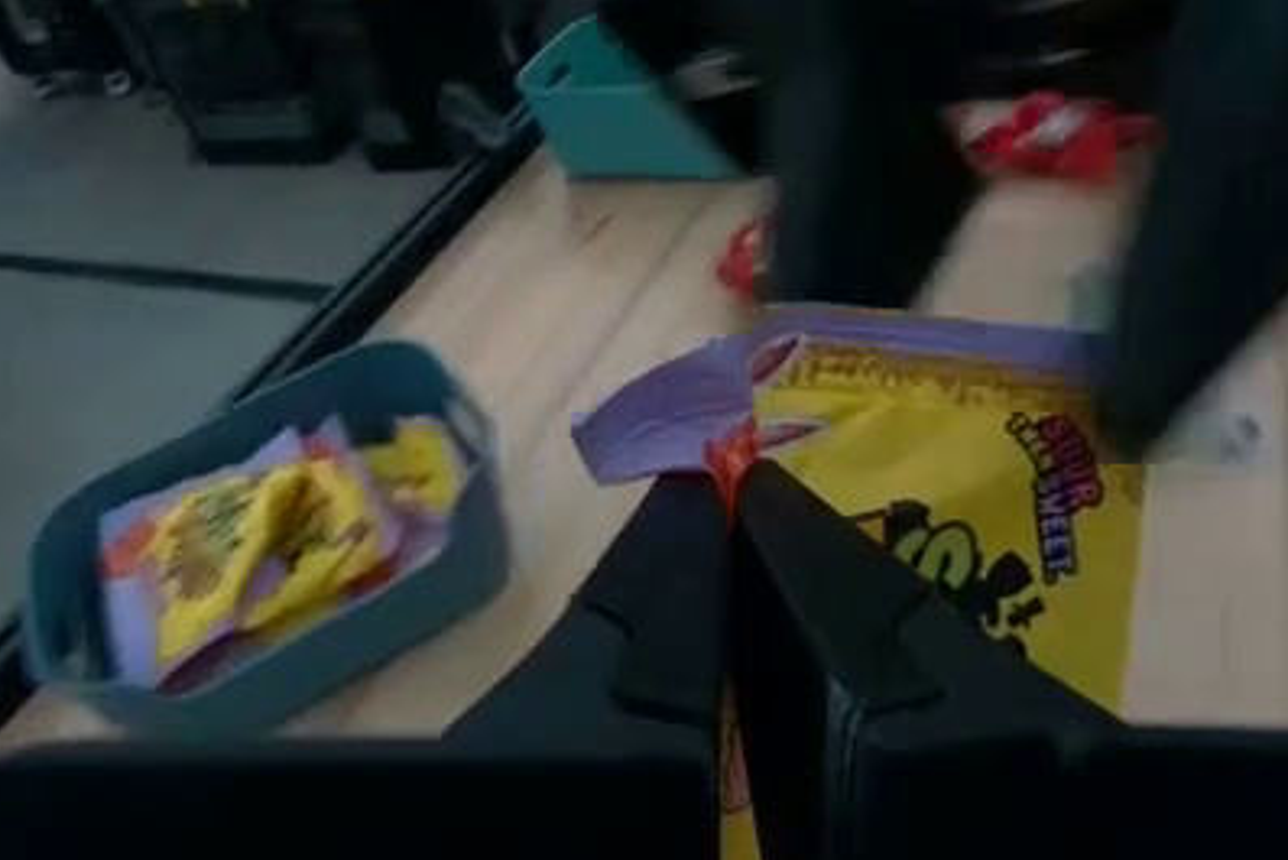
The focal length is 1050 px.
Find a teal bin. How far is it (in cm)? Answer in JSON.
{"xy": [384, 384], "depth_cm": 39.8}
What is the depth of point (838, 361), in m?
0.110
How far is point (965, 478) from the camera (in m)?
0.108
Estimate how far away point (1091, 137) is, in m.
0.475
